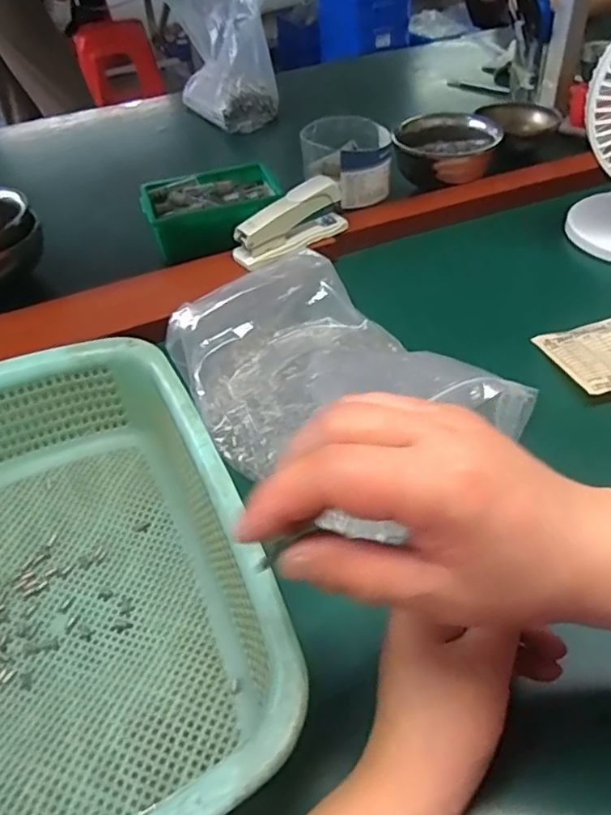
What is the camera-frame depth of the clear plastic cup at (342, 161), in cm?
68.3
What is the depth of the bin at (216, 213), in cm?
68.4
